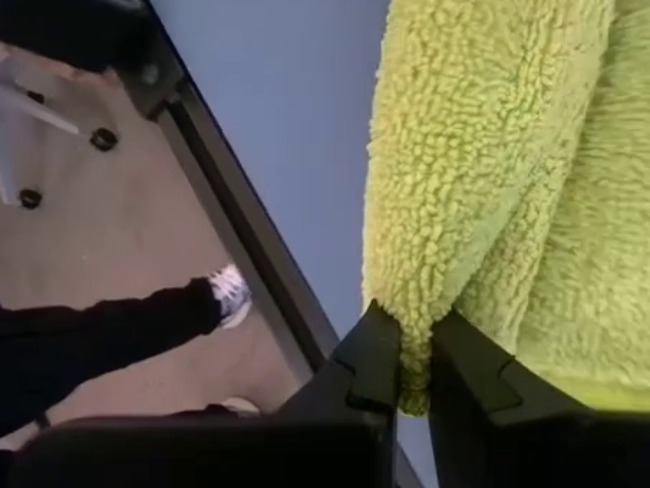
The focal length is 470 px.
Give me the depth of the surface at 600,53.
9.3 cm
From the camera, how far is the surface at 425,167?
9.0 cm
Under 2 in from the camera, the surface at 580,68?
no
